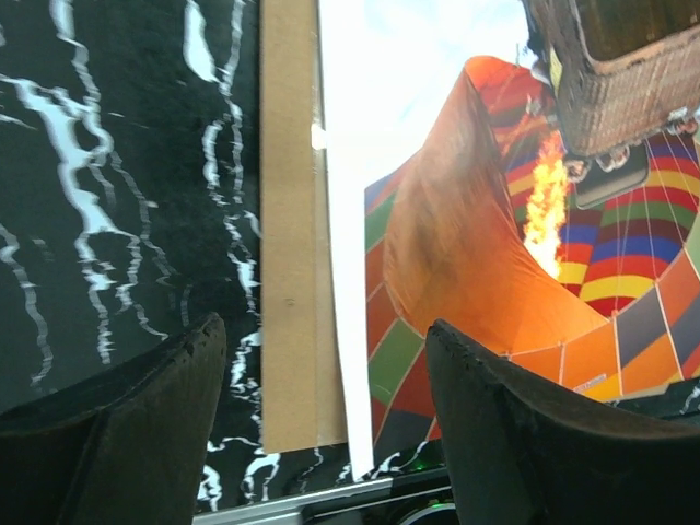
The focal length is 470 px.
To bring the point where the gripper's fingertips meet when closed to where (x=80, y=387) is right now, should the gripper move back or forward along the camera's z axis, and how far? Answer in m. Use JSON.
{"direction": "back", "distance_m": 0.062}

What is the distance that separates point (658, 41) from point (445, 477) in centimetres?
30.8

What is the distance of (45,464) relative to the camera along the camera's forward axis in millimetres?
55

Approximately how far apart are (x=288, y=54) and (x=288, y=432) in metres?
0.21

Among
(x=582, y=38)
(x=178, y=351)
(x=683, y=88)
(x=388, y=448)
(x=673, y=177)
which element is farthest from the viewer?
(x=388, y=448)

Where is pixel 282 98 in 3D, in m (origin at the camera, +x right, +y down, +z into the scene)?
(-0.027, -0.064, 0.185)

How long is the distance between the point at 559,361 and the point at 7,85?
32.5 cm

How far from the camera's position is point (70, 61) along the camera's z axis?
162 mm

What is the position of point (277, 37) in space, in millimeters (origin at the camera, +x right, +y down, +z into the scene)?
(-27, -83, 174)

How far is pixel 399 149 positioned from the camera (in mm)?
208

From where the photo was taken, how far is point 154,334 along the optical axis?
0.745 feet

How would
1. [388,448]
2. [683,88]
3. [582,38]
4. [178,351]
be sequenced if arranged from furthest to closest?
[388,448] → [683,88] → [582,38] → [178,351]

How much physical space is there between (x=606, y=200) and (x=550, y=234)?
34 mm

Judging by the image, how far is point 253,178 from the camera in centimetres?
20.1

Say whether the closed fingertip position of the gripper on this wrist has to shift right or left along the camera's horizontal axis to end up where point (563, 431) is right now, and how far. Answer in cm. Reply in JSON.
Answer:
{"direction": "right", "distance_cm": 3.7}

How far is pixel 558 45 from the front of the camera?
205 mm

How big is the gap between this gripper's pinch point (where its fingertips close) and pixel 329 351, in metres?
0.11

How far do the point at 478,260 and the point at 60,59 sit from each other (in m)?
0.20

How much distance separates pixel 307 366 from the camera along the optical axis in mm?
260

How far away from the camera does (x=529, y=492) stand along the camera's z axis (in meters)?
0.07

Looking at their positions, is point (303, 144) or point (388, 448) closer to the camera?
point (303, 144)

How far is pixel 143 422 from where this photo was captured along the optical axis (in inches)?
3.29

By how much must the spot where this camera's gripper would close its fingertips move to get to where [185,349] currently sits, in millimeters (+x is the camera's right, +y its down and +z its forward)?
(-30, 1, -40)

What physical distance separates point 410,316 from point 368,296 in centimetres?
3.0

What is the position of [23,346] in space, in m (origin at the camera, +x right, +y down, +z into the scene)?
(-0.152, 0.039, 0.211)

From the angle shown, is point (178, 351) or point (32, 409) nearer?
point (32, 409)

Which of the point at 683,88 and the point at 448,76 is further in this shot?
the point at 683,88
